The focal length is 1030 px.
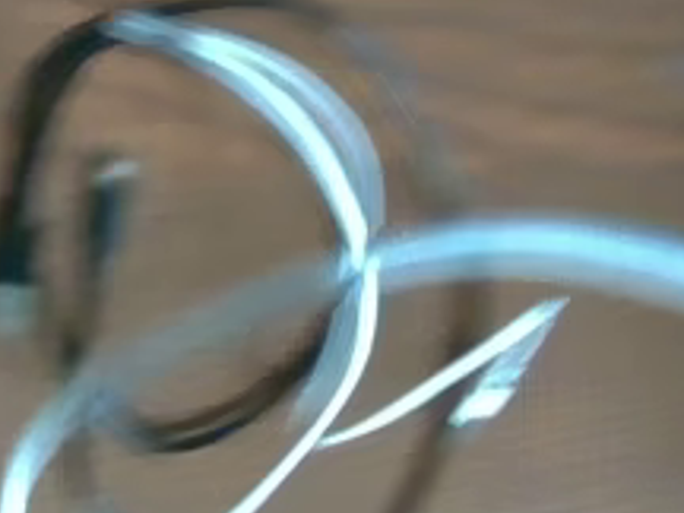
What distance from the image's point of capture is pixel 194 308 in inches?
12.60

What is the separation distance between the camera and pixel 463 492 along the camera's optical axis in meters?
0.395

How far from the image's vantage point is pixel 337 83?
0.365 meters

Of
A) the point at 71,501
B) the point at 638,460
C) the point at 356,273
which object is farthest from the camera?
the point at 638,460

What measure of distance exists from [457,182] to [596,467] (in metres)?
0.137

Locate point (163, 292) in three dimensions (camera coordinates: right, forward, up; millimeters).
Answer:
(-55, 313, -11)

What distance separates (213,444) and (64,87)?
11.9cm

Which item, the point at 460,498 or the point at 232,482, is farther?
the point at 460,498

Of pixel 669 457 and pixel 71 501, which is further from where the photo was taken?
pixel 669 457

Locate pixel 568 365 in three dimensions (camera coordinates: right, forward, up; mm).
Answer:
(88, 437, -45)

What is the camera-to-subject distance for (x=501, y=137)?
419 millimetres

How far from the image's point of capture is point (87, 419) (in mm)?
292

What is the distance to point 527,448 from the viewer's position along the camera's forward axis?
0.419 metres

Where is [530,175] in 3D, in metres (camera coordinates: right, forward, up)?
(0.070, 0.429, 0.030)

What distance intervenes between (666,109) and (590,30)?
58 millimetres

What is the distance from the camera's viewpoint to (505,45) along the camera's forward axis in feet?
1.387

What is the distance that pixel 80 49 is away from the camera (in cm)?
29.9

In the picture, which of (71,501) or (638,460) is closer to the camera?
(71,501)

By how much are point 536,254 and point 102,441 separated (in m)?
0.204

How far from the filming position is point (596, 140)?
17.98 inches

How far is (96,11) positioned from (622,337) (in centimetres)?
26.7

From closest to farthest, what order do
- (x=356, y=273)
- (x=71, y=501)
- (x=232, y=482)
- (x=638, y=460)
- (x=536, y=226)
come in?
(x=71, y=501), (x=232, y=482), (x=356, y=273), (x=536, y=226), (x=638, y=460)

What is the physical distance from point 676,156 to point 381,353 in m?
0.193
